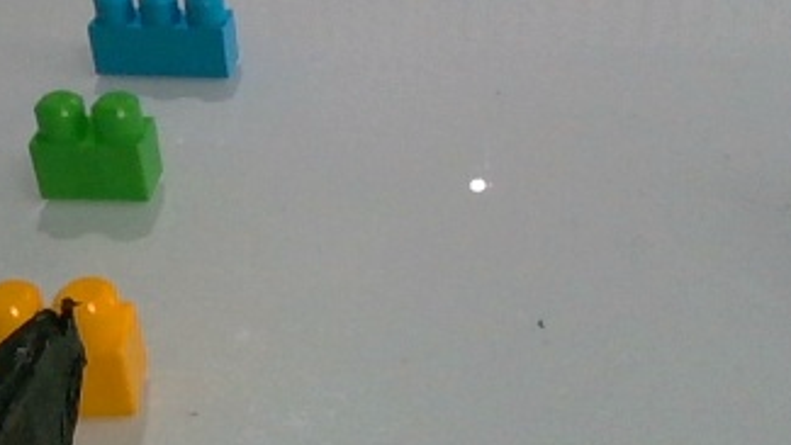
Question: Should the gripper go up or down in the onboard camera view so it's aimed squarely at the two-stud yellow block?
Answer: Down, toward the two-stud yellow block.

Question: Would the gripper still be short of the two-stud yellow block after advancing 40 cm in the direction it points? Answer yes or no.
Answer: No

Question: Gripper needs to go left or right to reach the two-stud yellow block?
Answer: That's left.

